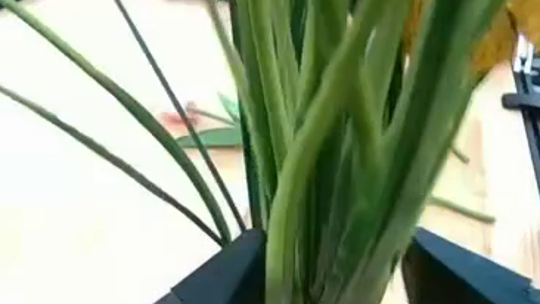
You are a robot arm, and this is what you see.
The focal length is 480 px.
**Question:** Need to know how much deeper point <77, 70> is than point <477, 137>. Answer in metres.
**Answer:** 0.096 m

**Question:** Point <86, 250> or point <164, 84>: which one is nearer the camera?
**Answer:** point <86, 250>

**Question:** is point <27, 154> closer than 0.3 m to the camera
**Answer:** nope

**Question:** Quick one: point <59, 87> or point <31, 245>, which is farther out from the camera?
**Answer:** point <59, 87>

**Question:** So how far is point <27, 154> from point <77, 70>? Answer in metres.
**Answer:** 0.169 m

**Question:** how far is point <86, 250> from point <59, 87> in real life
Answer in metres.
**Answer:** 0.259 m

